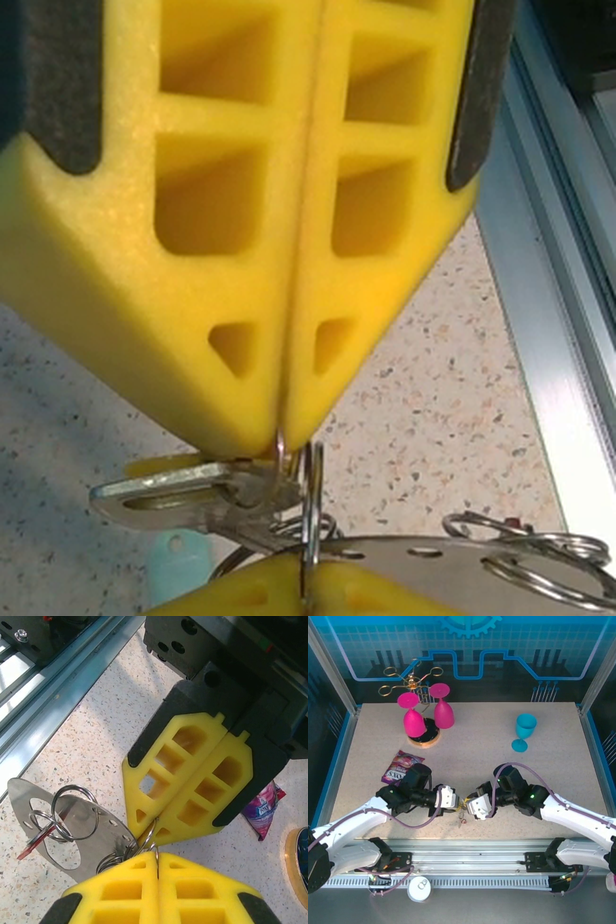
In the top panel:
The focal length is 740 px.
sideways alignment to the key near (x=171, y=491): left 1.6 centimetres
